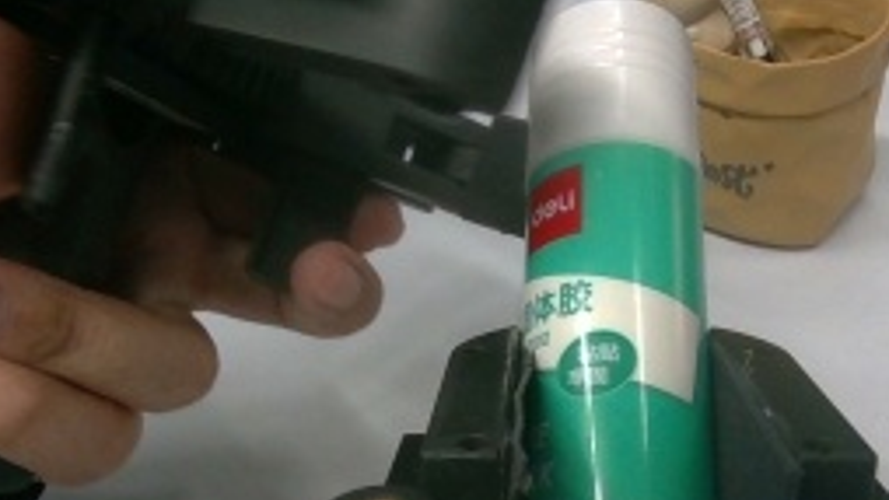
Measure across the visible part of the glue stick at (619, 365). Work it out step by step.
Real size ~ 1.9 cm
Opposite edges: (537, 365), (705, 365)
Apparent size = 705 - 537 = 168 px
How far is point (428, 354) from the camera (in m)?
0.28
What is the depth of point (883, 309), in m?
0.26
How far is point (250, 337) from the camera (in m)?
0.31
